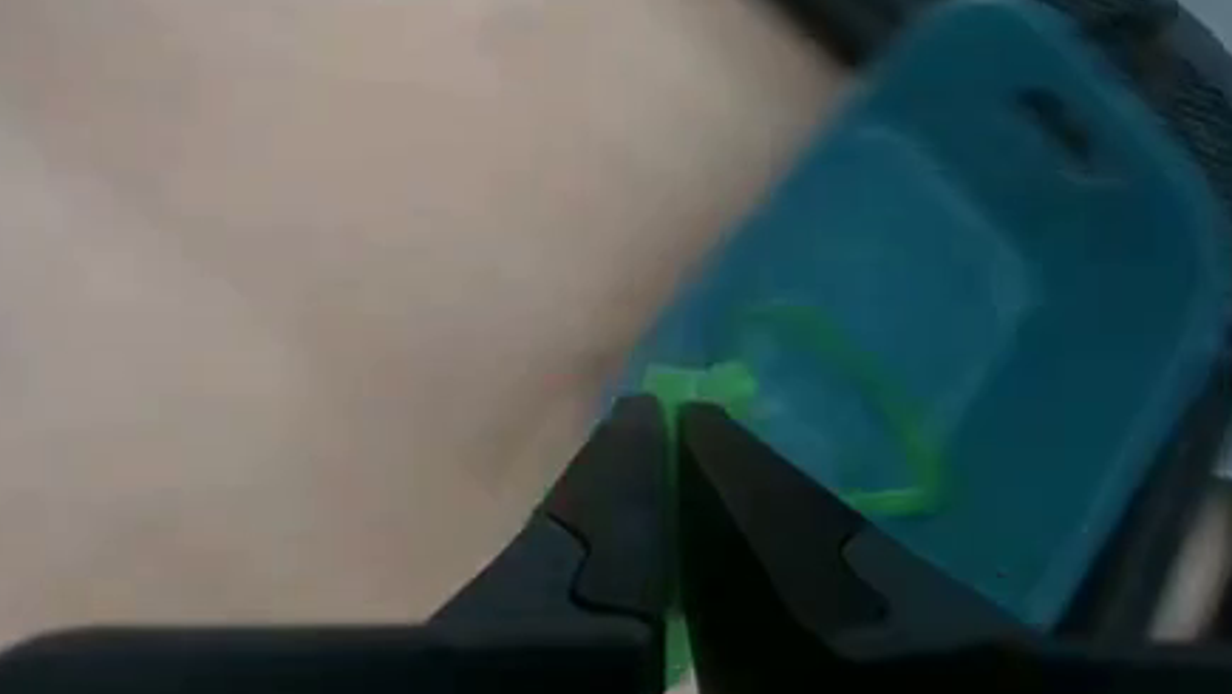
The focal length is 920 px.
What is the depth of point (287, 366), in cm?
21.2
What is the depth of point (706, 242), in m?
0.250
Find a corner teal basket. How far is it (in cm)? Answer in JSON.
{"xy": [964, 298], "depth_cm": 26.8}
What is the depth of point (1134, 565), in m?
0.258
